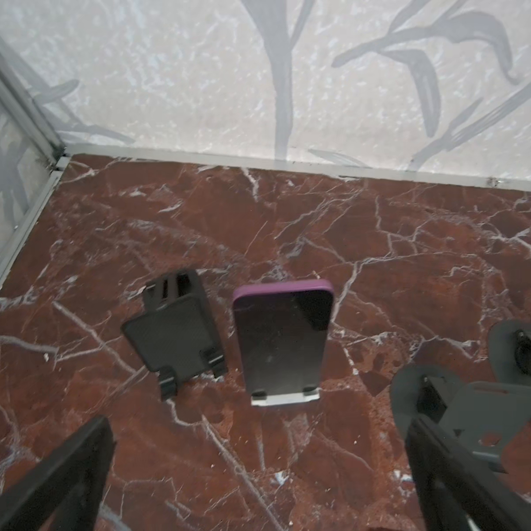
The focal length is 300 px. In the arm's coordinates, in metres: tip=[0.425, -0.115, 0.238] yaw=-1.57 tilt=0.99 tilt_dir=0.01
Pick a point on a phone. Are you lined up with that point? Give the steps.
Phone: at (280, 312)
Spot straight below the gripper: (263, 446)
Offset right in the picture ≈ 0.014 m
Offset up in the picture ≈ 0.074 m
Picture right, in the arm's axes = (cos(yaw), sin(yaw)) = (cos(-1.57), sin(-1.57)) = (0.001, -1.000)
Picture up, in the arm's axes = (-sin(yaw), cos(yaw)) = (1.000, 0.001)
Move = offset right × picture right + offset up × picture up = 0.014 × (0.001, -1.000) + 0.074 × (1.000, 0.001) = (0.074, -0.014) m
Target = tip + move = (0.425, -0.115) + (0.074, -0.014) = (0.499, -0.129) m
Distance to move = √(0.074² + (-0.014)²) = 0.075 m
Lined up (within 0.02 m)? 0.075 ≥ 0.02, so no
